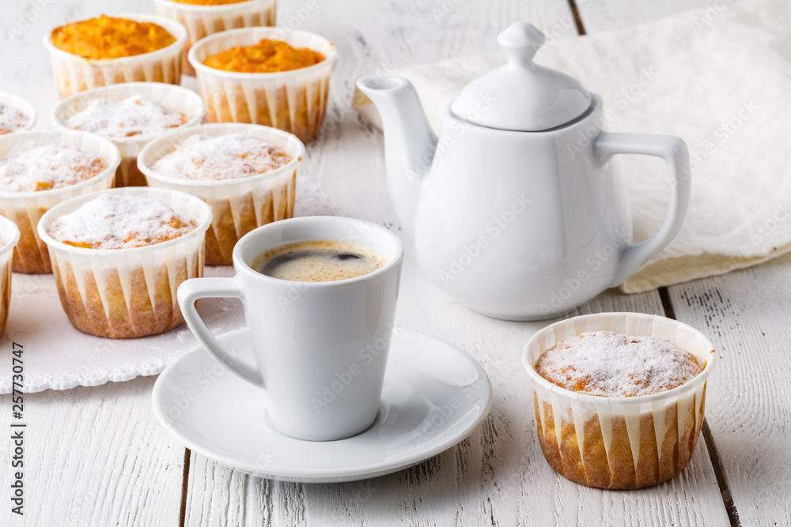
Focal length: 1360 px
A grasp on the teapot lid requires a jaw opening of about 5.4cm.
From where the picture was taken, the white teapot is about 57.6cm away.
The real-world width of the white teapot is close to 14.5cm.
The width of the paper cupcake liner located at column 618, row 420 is 6.6cm.
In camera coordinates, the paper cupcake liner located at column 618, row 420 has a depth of 48.3cm.
